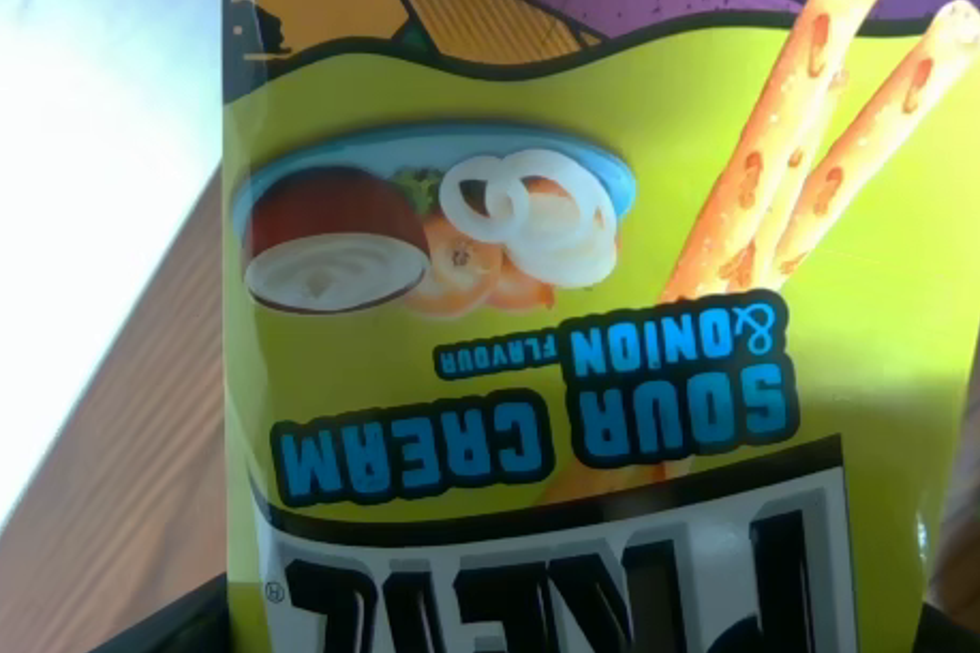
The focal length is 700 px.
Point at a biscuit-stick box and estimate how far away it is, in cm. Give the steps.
Location: (615, 195)
Endpoints: (225, 359), (970, 359)
Size in pixels = 970 − 225 = 745 px
Physical size ≈ 8.1 cm
Depth = focal length × physical size / size in pixels = 700 × 8.1 / 745 = 7.6 cm
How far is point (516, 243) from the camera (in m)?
0.072
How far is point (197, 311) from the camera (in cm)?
29.5
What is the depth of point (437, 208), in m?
0.073
